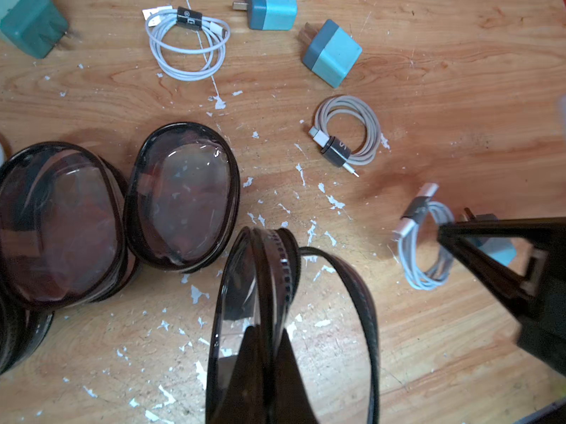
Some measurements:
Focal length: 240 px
foreground pick, the point at (9,280) vs the point at (57,235) ... the point at (9,280)
depth of the point at (40,342) ... 0.162 metres
farthest of the point at (150,357) and the point at (388,388) ... the point at (388,388)
3D dist the point at (57,235) to the point at (40,342) ... 0.071 metres
